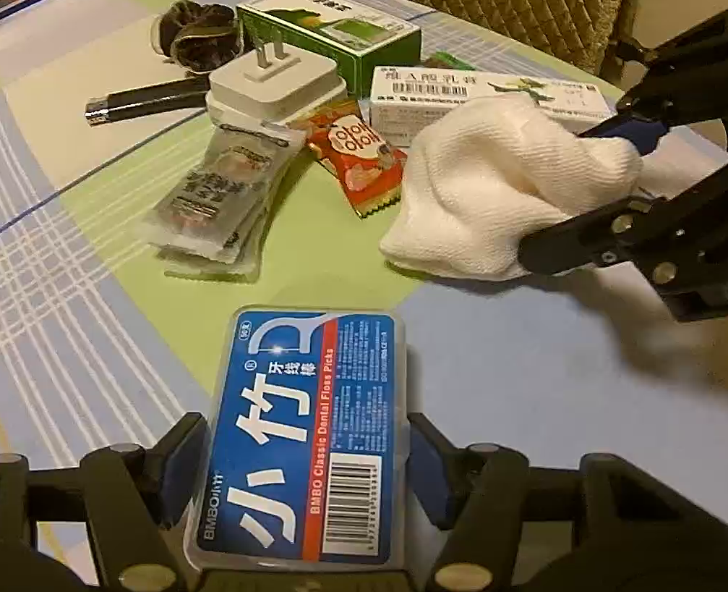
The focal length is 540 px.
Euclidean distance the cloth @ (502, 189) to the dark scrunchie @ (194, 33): 8.7 in.
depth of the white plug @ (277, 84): 10.3 in.
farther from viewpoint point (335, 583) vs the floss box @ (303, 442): The floss box @ (303, 442).
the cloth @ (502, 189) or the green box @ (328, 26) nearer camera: The cloth.
